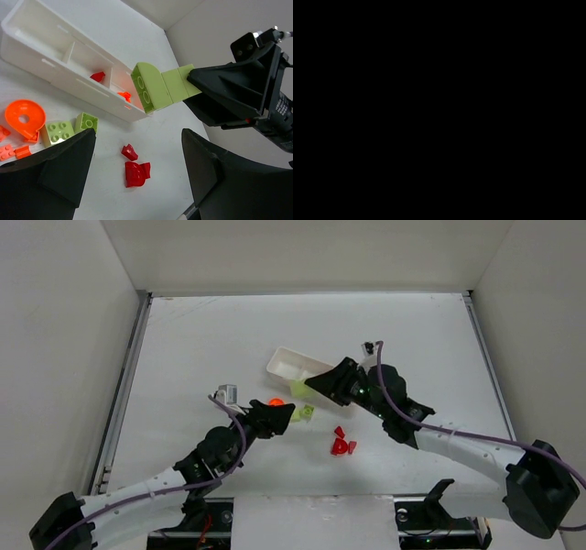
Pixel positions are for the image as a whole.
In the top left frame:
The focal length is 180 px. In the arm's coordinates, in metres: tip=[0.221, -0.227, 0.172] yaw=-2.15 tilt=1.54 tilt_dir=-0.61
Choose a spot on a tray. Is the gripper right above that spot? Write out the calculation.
Tray: pixel (32, 48)
Going straight down, the gripper lands at: (52, 176)
Error right in the picture: about -0.096 m
Error up in the picture: about 0.131 m
Picture right, in the arm's axes = (cos(yaw), sin(yaw)) = (cos(-2.15), sin(-2.15)) = (-0.547, -0.837)
Picture up, in the arm's axes = (-sin(yaw), cos(yaw)) = (0.837, -0.547)
Move = error right * picture right + error up * picture up = -0.096 * (-0.547, -0.837) + 0.131 * (0.837, -0.547) = (0.162, 0.009) m
Target = tip + move = (0.221, -0.227) + (0.162, 0.009) = (0.383, -0.218) m
Length of the move = sqrt(0.162^2 + 0.009^2) = 0.162 m
Lined up (within 0.02 m)? 0.162 >= 0.02, so no
